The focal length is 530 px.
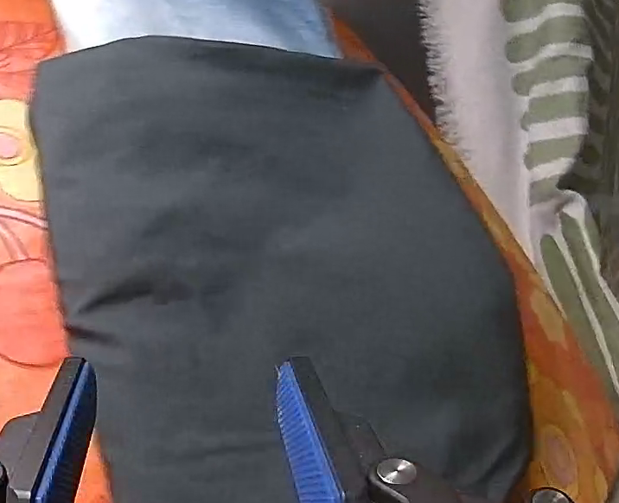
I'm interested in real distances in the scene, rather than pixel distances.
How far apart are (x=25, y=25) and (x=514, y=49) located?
0.510 meters

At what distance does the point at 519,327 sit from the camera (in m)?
0.286

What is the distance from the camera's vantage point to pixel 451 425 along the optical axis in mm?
232

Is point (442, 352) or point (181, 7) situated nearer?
point (442, 352)

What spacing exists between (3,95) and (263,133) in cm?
13.1

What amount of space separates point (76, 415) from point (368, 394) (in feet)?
0.471

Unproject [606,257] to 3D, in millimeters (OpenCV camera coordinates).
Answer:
(346, 10, 543)

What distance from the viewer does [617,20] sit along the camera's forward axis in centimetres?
69.3

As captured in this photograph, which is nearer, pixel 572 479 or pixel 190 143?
pixel 190 143

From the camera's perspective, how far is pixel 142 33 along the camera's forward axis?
0.273m

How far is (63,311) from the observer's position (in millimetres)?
175

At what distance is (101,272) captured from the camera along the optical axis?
7.04 inches

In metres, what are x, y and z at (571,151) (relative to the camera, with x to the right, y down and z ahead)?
(0.291, -0.102, 0.524)

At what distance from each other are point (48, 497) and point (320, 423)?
0.050 meters

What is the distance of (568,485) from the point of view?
31.5cm

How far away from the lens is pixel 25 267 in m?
0.180

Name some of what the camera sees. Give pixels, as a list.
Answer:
- thick rectangle (267, 317)

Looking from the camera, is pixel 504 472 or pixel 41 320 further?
pixel 504 472
